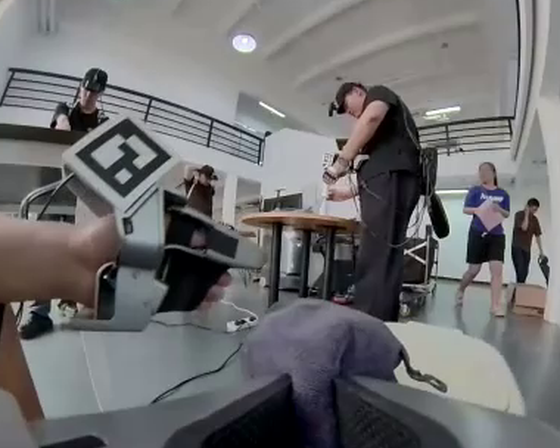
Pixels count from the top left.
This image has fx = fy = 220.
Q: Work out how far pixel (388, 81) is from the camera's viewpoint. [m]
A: 5.74 m
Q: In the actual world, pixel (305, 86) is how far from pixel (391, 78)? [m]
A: 2.63 m
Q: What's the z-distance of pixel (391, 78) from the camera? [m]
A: 5.61 m
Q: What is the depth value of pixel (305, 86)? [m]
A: 6.85 m
